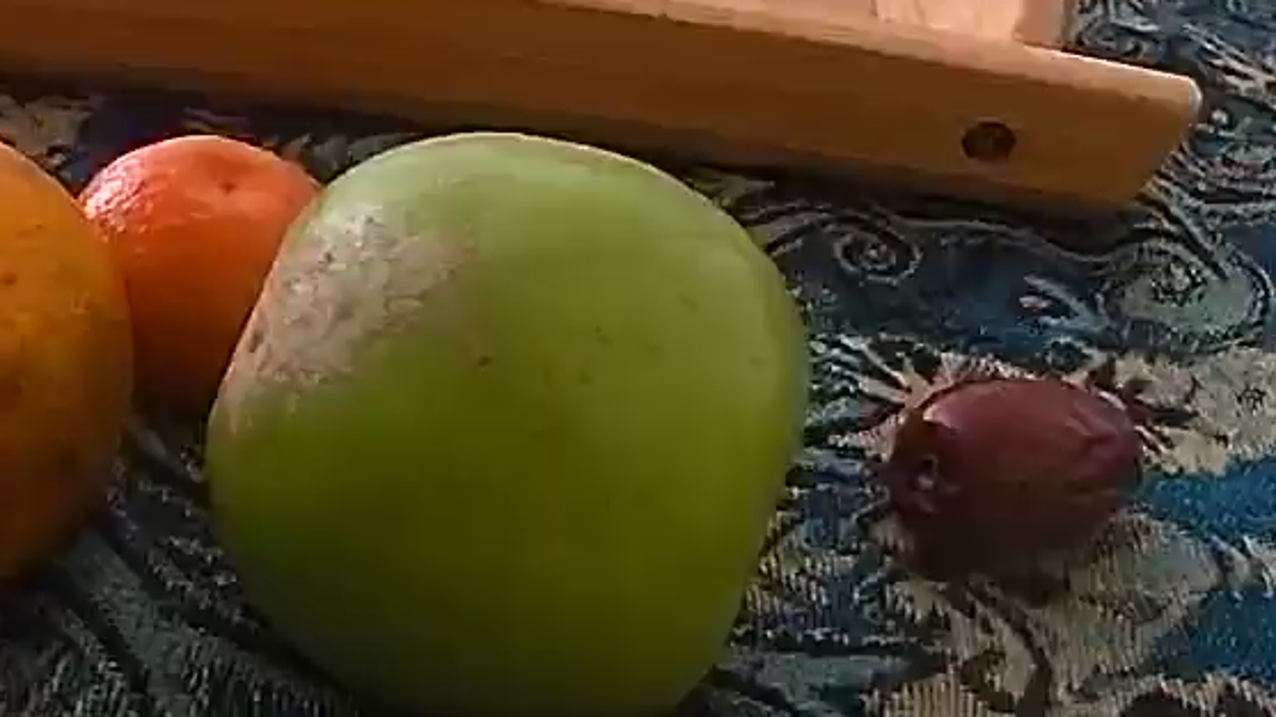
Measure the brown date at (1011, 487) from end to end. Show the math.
Actual size ~ 2.4 cm
Edges: (1006, 581), (1018, 371)
Size in the image = sqrt((1018 - 1006)**2 + (581 - 371)**2) = 210 px
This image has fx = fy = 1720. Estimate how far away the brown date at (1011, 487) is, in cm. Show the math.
Distance from the camera = focal length * actual size / size in the image = 1720 * 2.4 / 210 = 19.7 cm
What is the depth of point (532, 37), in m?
0.247
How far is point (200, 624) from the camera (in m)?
0.173
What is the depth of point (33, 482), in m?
0.163
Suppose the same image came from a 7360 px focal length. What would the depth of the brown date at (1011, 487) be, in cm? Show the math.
Distance from the camera = focal length * actual size / size in the image = 7360 * 2.4 / 210 = 84.1 cm
